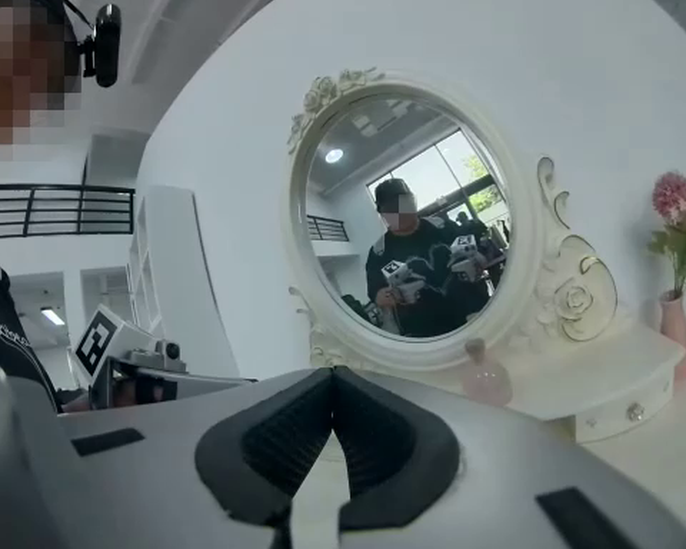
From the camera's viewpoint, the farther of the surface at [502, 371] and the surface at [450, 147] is the surface at [450, 147].
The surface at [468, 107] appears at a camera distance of 11.6 in.
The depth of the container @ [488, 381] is 11.3 in.
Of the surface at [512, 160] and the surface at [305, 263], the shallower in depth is the surface at [512, 160].
